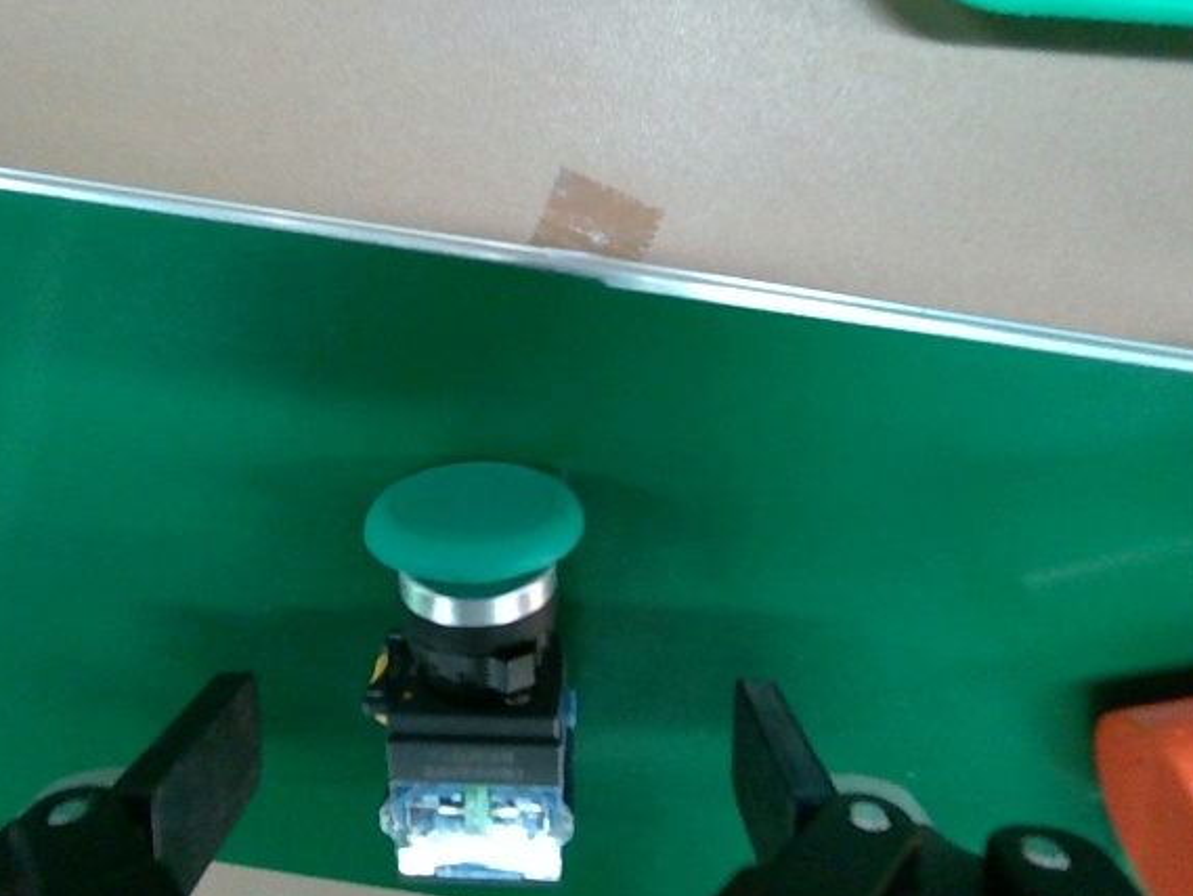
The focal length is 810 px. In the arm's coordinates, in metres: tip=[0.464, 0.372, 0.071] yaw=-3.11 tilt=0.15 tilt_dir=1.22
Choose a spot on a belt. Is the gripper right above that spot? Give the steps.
Belt: at (93, 527)
Spot straight below the gripper: (503, 699)
Offset right in the picture ≈ -0.085 m
Offset up in the picture ≈ 0.034 m
Picture right, in the arm's axes = (cos(yaw), sin(yaw)) = (cos(-3.11), sin(-3.11)) = (-1.000, -0.032)
Picture up, in the arm's axes = (-sin(yaw), cos(yaw)) = (0.032, -1.000)
Move = offset right × picture right + offset up × picture up = -0.085 × (-1.000, -0.032) + 0.034 × (0.032, -1.000) = (0.086, -0.031) m
Goal = tip + move = (0.464, 0.372) + (0.086, -0.031) = (0.550, 0.341) m
Length of the move = √(0.086² + (-0.031)²) = 0.091 m
Lined up (within 0.02 m)? 0.091 ≥ 0.02, so no
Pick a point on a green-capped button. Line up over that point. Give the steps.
Green-capped button: at (476, 632)
Spot straight below the gripper: (503, 699)
Offset right in the picture ≈ -0.002 m
Offset up in the picture ≈ 0.025 m
Picture right, in the arm's axes = (cos(yaw), sin(yaw)) = (cos(-3.11), sin(-3.11)) = (-1.000, -0.032)
Picture up, in the arm's axes = (-sin(yaw), cos(yaw)) = (0.032, -1.000)
Move = offset right × picture right + offset up × picture up = -0.002 × (-1.000, -0.032) + 0.025 × (0.032, -1.000) = (0.003, -0.025) m
Goal = tip + move = (0.464, 0.372) + (0.003, -0.025) = (0.467, 0.347) m
Length of the move = √(0.003² + (-0.025)²) = 0.025 m
Already lined up (within 0.02 m)? 0.025 ≥ 0.02, so no
